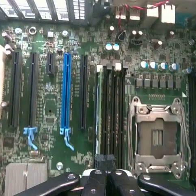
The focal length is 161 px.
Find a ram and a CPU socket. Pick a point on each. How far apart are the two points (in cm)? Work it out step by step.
Ram: at (98, 110), depth ≈ 19.5 cm
CPU socket: at (157, 136), depth ≈ 20.4 cm
Gap across the image ≈ 8.3 cm
Depth gap = 20.4 − 19.5 = 0.9 cm
Distance = √(gap across the image² + depth gap²) = √(8.3² + 0.9²) = 8.3 cm
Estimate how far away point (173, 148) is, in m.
0.204
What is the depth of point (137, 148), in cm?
20.0
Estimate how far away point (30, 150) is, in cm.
19.2
